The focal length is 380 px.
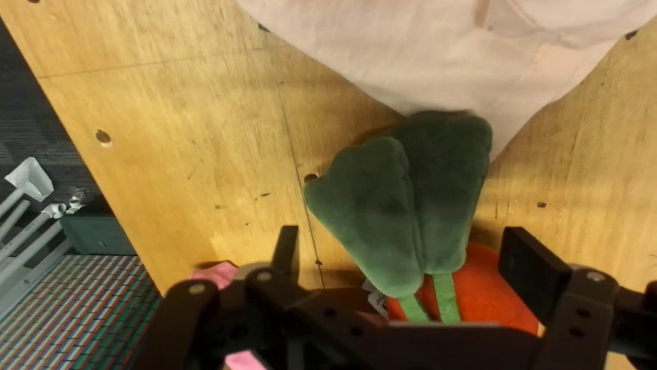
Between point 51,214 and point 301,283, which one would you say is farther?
point 51,214

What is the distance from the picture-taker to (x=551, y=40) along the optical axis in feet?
0.514

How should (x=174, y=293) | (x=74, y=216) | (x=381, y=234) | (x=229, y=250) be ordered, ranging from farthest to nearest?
(x=74, y=216) → (x=229, y=250) → (x=381, y=234) → (x=174, y=293)

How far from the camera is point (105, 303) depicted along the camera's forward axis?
47.94 inches

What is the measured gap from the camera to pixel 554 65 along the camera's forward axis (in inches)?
6.57

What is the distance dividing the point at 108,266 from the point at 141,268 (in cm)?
13.9

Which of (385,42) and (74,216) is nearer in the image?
(385,42)

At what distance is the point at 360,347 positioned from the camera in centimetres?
7.9

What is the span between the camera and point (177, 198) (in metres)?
0.253

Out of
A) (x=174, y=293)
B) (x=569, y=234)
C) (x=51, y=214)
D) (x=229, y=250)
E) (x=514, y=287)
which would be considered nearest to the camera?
(x=174, y=293)

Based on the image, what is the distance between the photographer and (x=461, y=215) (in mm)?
175

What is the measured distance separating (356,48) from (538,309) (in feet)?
0.412

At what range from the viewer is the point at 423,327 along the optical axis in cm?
9.7

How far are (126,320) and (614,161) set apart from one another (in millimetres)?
1297

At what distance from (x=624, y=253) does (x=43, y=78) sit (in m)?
0.357

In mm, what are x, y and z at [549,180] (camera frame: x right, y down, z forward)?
(121, -4, 207)

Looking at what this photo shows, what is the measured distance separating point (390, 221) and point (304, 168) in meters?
0.072

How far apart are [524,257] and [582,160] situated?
0.092 metres

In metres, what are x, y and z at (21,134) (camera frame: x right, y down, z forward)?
(-1.108, -0.190, 1.352)

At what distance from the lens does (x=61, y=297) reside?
1266 millimetres

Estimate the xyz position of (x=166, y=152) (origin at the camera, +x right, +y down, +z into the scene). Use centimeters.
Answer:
(-10.1, -2.1, 23.3)

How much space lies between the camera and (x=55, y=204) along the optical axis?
1507 mm

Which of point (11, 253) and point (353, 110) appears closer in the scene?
point (353, 110)
